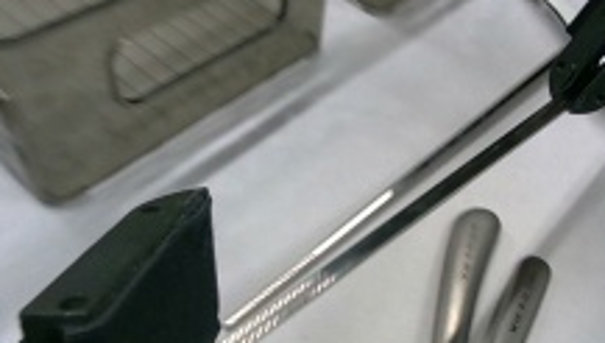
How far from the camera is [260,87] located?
0.939ft

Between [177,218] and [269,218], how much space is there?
0.15 meters

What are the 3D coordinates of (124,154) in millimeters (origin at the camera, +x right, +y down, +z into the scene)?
(-67, -6, 243)

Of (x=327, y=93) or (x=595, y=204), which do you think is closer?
(x=595, y=204)

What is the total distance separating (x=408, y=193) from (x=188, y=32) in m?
0.14

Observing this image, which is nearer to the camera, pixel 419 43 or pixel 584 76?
pixel 584 76

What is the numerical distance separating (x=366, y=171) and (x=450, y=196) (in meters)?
0.04

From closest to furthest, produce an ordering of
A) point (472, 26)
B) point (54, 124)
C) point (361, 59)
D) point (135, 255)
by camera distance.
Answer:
point (135, 255) → point (54, 124) → point (361, 59) → point (472, 26)

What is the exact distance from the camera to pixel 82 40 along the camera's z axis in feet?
0.64

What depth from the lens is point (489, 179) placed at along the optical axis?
0.26 m

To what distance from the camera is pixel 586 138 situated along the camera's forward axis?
0.28m

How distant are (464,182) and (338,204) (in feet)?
0.17

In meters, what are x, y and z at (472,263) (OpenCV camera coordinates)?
(0.065, 0.035, 0.222)

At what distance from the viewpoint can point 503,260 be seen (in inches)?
9.04

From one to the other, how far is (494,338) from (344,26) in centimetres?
18.4

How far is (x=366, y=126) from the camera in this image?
0.898ft

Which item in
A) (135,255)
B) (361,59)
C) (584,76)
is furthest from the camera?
(361,59)

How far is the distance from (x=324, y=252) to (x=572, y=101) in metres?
0.10

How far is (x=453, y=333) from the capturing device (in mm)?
202

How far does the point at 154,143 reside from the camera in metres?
0.25

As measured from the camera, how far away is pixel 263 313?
0.21 m

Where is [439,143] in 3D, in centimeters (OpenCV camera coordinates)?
(6.3, -1.3, 26.9)

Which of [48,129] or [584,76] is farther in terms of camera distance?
[48,129]
